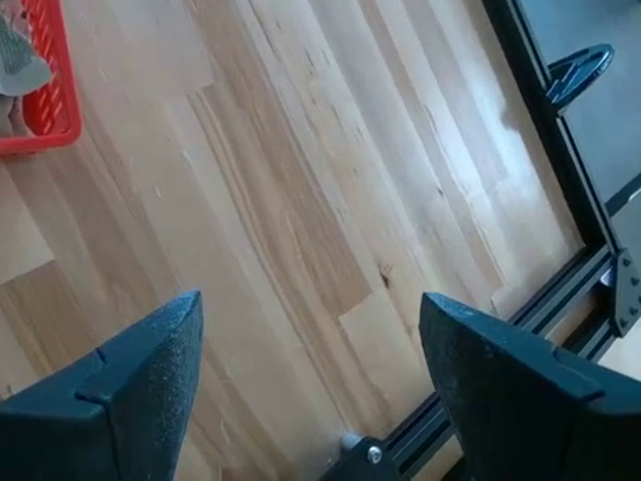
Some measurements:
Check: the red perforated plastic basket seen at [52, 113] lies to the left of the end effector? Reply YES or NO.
YES

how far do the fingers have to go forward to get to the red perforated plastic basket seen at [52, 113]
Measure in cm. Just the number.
11.8

